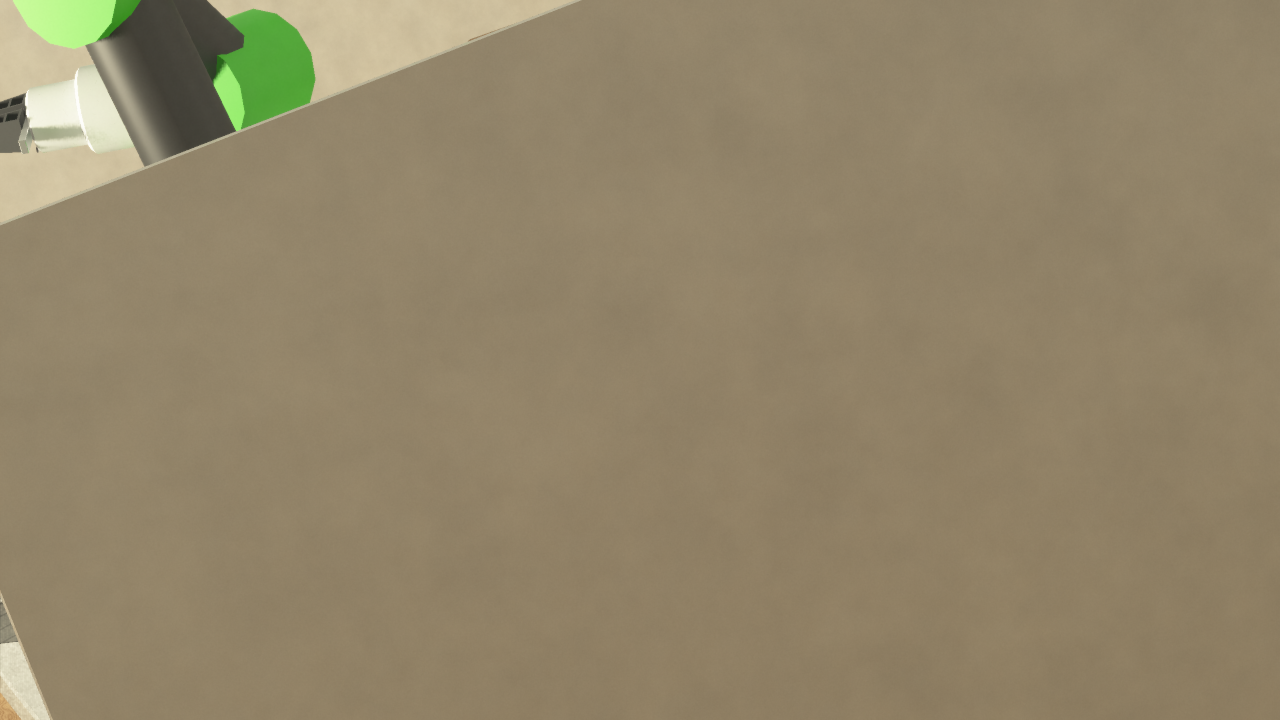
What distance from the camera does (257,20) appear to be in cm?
288.2

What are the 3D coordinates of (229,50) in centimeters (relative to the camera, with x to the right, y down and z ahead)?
(-33.9, -25.5, 281.8)

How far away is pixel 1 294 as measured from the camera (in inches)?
70.54

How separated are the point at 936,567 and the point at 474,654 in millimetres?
276

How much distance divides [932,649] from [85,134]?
115.4cm

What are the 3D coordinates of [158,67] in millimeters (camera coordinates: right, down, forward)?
(-382, -232, 2712)

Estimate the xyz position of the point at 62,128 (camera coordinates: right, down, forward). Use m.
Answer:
(-0.484, -0.194, 2.864)

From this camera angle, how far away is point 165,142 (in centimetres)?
271.8

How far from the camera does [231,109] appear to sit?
2.818m

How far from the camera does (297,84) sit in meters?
2.883

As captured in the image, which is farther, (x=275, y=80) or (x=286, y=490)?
(x=275, y=80)

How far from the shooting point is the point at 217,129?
8.959 ft

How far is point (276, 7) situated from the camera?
5.957 metres

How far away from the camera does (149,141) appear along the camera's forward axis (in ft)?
8.937

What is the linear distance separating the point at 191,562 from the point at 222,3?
416.0 cm

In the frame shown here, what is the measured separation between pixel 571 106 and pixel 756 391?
19.3 centimetres

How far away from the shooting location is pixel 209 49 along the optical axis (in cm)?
279.9

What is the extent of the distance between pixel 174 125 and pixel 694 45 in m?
0.912

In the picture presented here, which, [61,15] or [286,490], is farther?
[61,15]

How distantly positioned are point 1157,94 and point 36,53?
395.9 centimetres

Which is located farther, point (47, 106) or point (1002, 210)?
point (47, 106)
